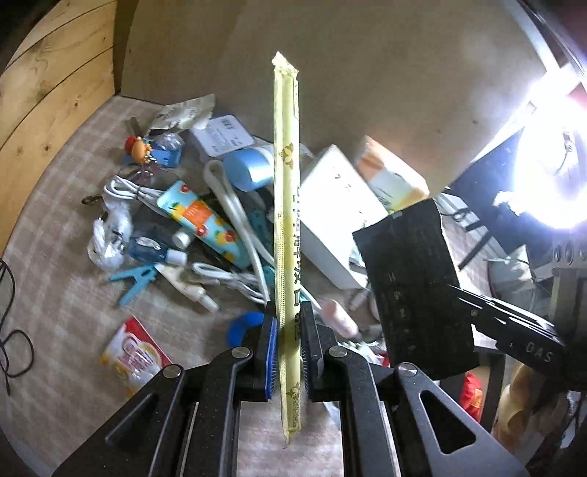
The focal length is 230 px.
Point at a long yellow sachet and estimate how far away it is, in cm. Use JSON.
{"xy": [286, 235], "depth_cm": 9.5}
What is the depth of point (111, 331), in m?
0.148
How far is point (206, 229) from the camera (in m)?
0.186
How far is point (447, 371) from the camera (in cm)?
11.5
